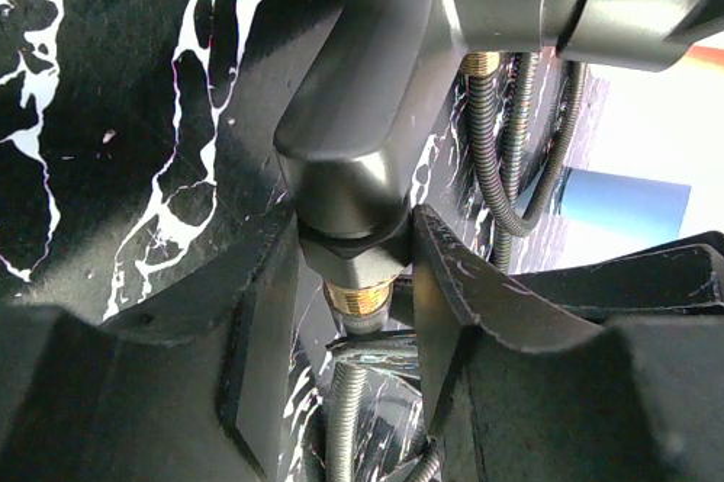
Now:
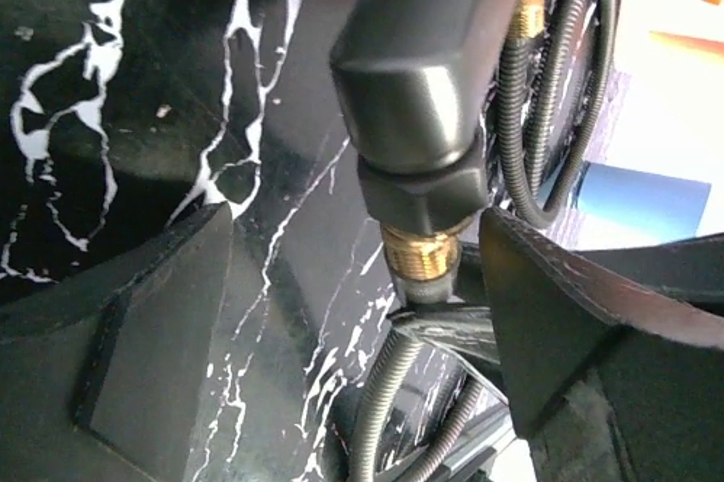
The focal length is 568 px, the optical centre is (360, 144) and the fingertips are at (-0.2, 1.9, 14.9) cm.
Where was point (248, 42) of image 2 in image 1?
[197, 64]
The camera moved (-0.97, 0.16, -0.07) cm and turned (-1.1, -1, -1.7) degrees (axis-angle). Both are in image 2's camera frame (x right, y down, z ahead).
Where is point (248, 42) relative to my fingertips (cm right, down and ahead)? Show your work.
Match in image 1: (197, 64)
Lens distortion: small
Without the rotation = (197, 64) rotated by (1.1, 1, 1.7) degrees = (210, 49)
Parallax in x = 210 - 248 = -38 px
Pixels from centre = 210 - 360 = -150 px
Depth = (focal length * move right - pixels from centre * move ahead) / parallax = (568 * (-0.97) - (-150) * (-0.07)) / (-38) = (-550.96 - 10.5) / (-38) = -561.46 / (-38) = 14.8 cm
Right of the camera = (x - centre x) * depth / focal length = (248 - 360) * 14.8 / 568 = -2.9 cm
Down from the camera = (y - centre y) * depth / focal length = (42 - 144) * 14.8 / 568 = -2.7 cm
Offset = (right, down, depth) - fingertips = (-2.9, -2.7, 14.8) - (-0.2, 1.9, 14.9) = (-2.7, -4.6, -0.1) cm
Between the fingers? no
